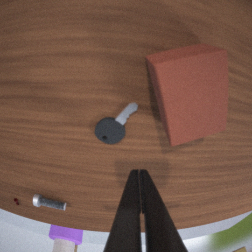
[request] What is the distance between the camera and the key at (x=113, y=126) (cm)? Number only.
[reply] 10.8
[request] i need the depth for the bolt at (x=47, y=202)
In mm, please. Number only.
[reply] 167
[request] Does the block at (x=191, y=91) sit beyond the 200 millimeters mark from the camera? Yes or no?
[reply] no
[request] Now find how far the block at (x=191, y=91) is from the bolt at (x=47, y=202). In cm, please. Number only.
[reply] 20.6
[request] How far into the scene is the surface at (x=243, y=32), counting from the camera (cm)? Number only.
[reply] 7.0
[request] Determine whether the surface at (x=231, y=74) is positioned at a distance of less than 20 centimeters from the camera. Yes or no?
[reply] yes
